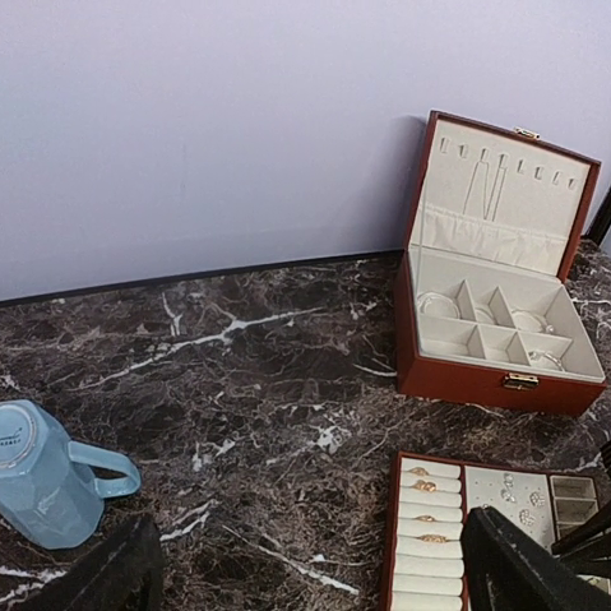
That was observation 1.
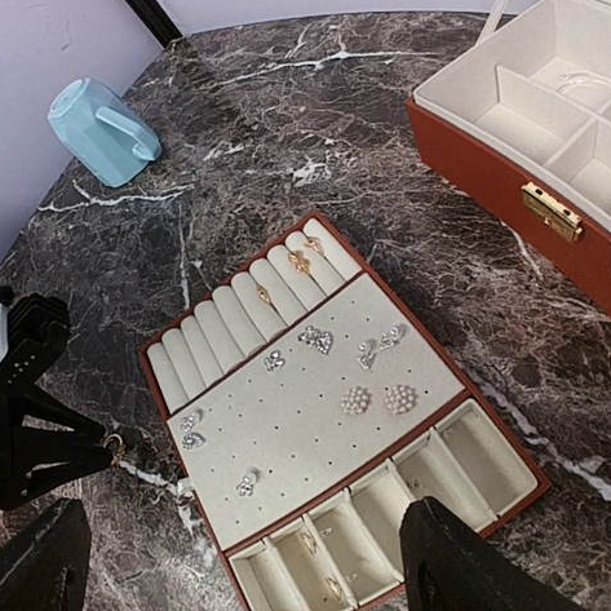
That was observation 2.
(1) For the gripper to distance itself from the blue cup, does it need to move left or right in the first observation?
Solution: right
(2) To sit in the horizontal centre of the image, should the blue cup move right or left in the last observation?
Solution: right
